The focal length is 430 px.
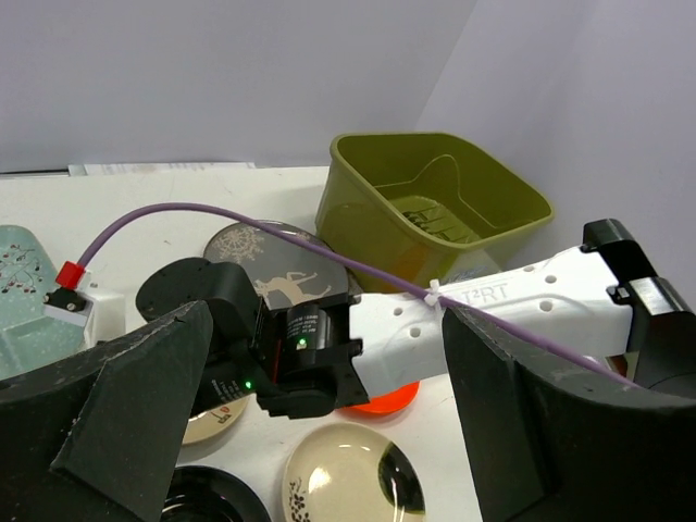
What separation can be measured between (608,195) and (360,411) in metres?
0.589

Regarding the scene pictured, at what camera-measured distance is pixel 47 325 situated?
0.455m

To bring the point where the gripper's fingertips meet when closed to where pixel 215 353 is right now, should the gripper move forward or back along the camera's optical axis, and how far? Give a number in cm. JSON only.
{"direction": "forward", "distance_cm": 14.6}

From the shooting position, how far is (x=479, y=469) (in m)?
0.111

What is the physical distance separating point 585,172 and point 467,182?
21.3cm

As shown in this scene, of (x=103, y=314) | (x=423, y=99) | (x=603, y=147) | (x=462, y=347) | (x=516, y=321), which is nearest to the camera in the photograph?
(x=462, y=347)

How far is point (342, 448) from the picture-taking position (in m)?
0.468

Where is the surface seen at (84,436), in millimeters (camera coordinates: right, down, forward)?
(-48, 32, 79)

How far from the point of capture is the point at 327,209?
676 mm

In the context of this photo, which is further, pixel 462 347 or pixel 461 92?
pixel 461 92

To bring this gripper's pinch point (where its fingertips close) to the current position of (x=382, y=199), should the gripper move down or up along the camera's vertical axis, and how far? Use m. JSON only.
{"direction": "up", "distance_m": 0.102}

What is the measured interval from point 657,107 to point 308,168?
61.6 centimetres

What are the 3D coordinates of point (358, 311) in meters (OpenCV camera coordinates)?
(0.014, 0.034, 0.318)

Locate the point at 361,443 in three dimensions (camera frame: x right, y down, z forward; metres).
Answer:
(0.025, 0.201, 0.481)

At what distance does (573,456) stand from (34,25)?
0.698 meters

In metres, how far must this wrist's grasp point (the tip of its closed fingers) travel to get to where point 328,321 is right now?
0.175

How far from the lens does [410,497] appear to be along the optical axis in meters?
0.446

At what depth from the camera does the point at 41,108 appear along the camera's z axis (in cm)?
59.2

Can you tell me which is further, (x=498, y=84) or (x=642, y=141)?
(x=498, y=84)

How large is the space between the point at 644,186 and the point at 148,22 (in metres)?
0.808

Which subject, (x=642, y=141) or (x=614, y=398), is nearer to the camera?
(x=614, y=398)

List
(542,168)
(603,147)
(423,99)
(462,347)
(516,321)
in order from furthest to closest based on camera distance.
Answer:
(423,99) → (542,168) → (603,147) → (516,321) → (462,347)

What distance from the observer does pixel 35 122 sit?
1.971ft

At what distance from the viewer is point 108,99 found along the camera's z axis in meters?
0.631

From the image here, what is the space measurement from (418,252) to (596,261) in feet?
0.892

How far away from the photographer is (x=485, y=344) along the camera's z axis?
106 millimetres

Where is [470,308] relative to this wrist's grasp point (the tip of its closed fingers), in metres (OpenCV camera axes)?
(0.093, 0.012, 0.138)
